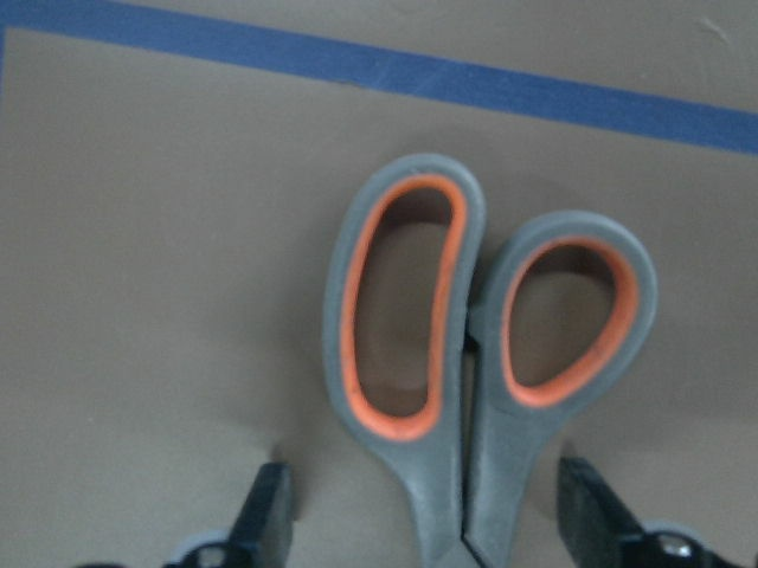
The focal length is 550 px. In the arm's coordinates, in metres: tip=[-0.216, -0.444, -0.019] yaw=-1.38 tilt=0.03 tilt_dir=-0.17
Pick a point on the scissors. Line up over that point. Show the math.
Scissors: at (464, 527)
Spot straight below the gripper: (422, 483)
Offset right in the image ~ 0.009 m
Offset up in the image ~ -0.005 m
Image right, in the arm's axes = (cos(yaw), sin(yaw)) = (cos(-1.38), sin(-1.38)) = (0.190, -0.982)
Image up, in the arm's axes = (-sin(yaw), cos(yaw)) = (0.982, 0.190)
Move = offset right * image right + offset up * image up = 0.009 * (0.190, -0.982) + (-0.005) * (0.982, 0.190) = (-0.003, -0.010) m
New position = tip + move = (-0.216, -0.444) + (-0.003, -0.010) = (-0.219, -0.454) m
Distance to move = sqrt((-0.003)**2 + (-0.010)**2) = 0.010 m
Lined up already (within 0.02 m)? 0.010 < 0.02, so yes
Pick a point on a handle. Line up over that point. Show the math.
Handle: at (419, 444)
Spot straight below the gripper: (422, 483)
Offset right in the image ~ -0.002 m
Offset up in the image ~ 0.019 m
Image right, in the arm's axes = (cos(yaw), sin(yaw)) = (cos(-1.38), sin(-1.38)) = (0.190, -0.982)
Image up, in the arm's axes = (-sin(yaw), cos(yaw)) = (0.982, 0.190)
Move = offset right * image right + offset up * image up = -0.002 * (0.190, -0.982) + 0.019 * (0.982, 0.190) = (0.018, 0.006) m
New position = tip + move = (-0.216, -0.444) + (0.018, 0.006) = (-0.198, -0.438) m
Distance to move = sqrt(0.018**2 + 0.006**2) = 0.019 m
Lined up already (within 0.02 m)? 0.019 < 0.02, so yes
